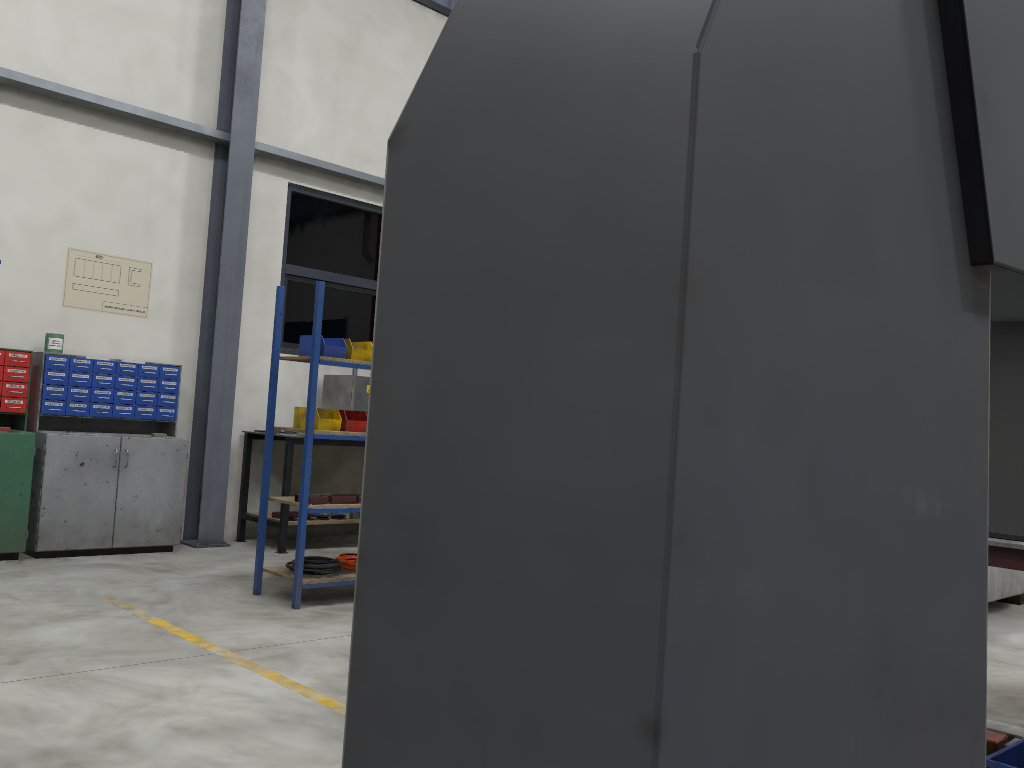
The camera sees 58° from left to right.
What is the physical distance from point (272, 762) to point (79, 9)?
5.636m

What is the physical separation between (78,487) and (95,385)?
0.704 meters

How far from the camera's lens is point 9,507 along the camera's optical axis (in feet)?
18.575

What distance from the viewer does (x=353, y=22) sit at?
7.912 meters

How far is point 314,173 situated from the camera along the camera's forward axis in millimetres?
7664

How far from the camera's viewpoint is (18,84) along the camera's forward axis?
19.698ft

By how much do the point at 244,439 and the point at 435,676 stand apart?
7380mm

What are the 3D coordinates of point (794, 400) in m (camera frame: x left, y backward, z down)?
(-0.038, -0.125, 0.002)

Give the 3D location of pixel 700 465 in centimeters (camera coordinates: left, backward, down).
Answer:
(-2.2, -10.9, 1.0)

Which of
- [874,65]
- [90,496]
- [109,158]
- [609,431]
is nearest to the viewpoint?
[609,431]

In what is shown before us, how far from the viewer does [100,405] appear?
6218 millimetres

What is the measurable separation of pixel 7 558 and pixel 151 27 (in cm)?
383.8

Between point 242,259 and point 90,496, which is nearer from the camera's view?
point 90,496

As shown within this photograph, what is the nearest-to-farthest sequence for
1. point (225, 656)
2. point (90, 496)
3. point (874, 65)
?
point (874, 65)
point (225, 656)
point (90, 496)

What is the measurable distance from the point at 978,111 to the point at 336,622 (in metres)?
4.735

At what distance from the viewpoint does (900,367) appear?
0.489ft

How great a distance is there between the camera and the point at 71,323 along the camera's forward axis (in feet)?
20.763

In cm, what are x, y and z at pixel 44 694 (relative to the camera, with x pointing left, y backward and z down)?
(163.9, -322.3, 108.9)

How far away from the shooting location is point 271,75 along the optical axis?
290.17 inches

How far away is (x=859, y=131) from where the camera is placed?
0.451 ft

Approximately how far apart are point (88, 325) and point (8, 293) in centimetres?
54.3

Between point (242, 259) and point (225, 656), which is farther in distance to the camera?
point (242, 259)

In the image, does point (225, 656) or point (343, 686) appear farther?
point (225, 656)
